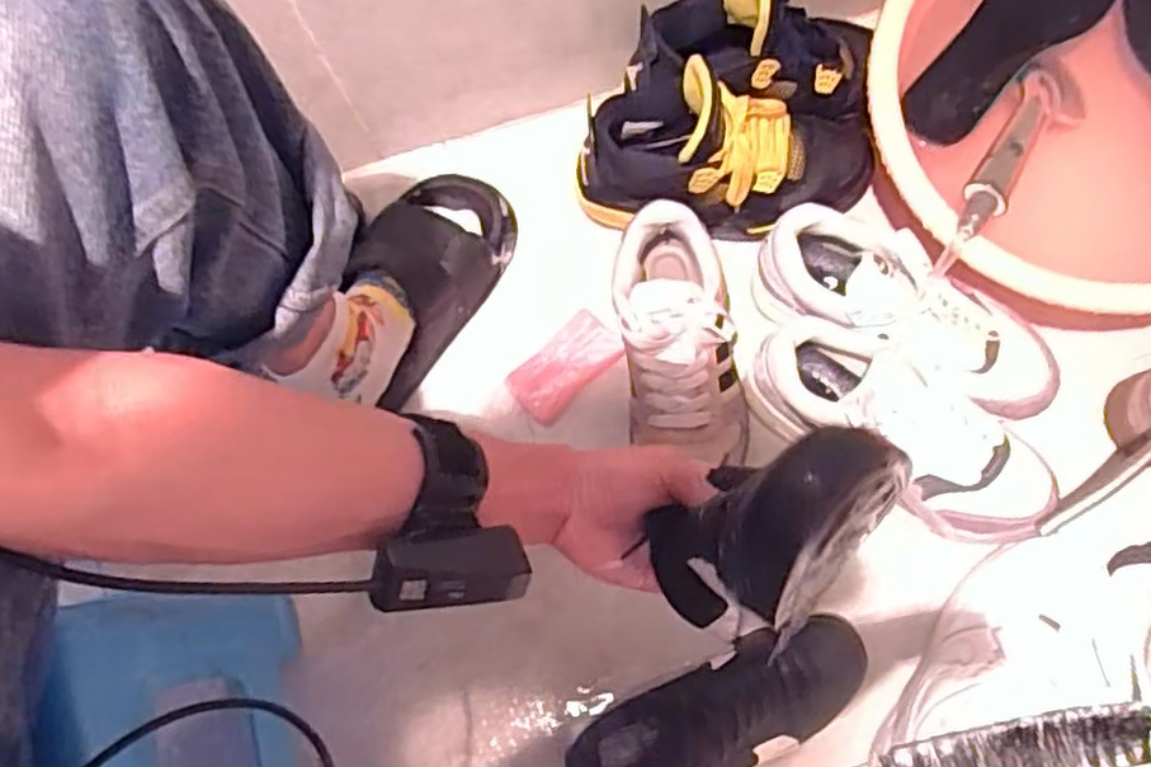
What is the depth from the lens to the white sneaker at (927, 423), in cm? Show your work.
Opposite edges: (754, 344), (1044, 516)
True size across the line of sight ≈ 27.4 cm
Size in pixels = √((1044 - 754)² + (516 - 344)²) = 337 px
Focal length ≈ 860 px
Depth = focal length · true size / size in pixels = 860 · 27.4 / 337 = 69.9 cm
